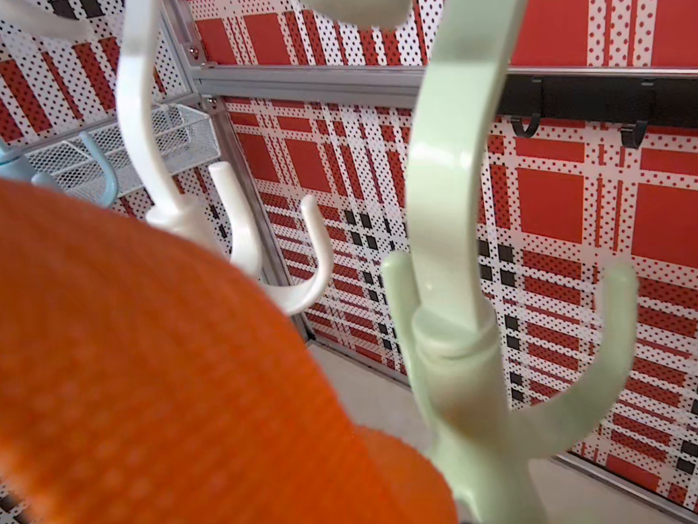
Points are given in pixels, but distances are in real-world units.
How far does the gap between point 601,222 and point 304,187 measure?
1.438ft

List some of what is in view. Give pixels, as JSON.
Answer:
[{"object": "pale green hook", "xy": [458, 355]}]

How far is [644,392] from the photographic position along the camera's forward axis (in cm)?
45.1

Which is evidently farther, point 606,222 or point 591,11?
point 606,222

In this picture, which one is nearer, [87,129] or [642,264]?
[642,264]

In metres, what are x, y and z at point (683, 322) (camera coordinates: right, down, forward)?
(0.322, 0.053, 0.380)

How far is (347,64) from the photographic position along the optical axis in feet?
1.72

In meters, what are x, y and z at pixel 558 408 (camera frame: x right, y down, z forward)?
(0.053, 0.034, 0.103)

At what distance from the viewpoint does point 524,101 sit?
34.8 cm

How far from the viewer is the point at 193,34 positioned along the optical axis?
0.69 m

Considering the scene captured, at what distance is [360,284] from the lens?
0.74m

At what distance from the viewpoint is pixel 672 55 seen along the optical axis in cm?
29.1

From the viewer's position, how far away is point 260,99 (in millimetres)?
671

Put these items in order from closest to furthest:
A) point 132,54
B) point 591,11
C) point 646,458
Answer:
point 132,54, point 591,11, point 646,458

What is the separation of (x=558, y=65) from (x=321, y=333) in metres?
0.67

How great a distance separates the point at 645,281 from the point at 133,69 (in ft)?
1.41

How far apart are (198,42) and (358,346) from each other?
19.96 inches

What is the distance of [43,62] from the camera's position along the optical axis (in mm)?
620
